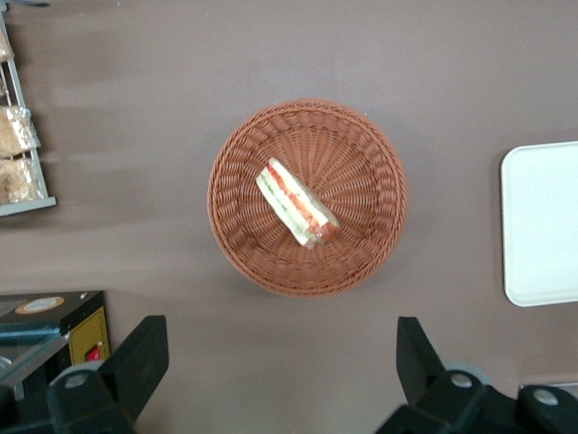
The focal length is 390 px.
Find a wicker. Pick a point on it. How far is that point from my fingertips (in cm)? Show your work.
Where the fingertips would meet: pixel (285, 322), depth: about 16.3 cm
Wicker: pixel (362, 146), depth: about 59.3 cm
Ahead = object depth - fingertip depth = 59.3 - 16.3 = 43.0 cm
Right of the fingertips: about 8.5 cm
Down from the fingertips: about -12.9 cm
Straight-line distance = sqrt(ahead^2 + right^2 + down^2) = sqrt(43.0^2 + 8.5^2 + (-12.9)^2) = 45.7 cm
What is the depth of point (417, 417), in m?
0.09
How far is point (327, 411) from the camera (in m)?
0.68
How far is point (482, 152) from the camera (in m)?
0.62
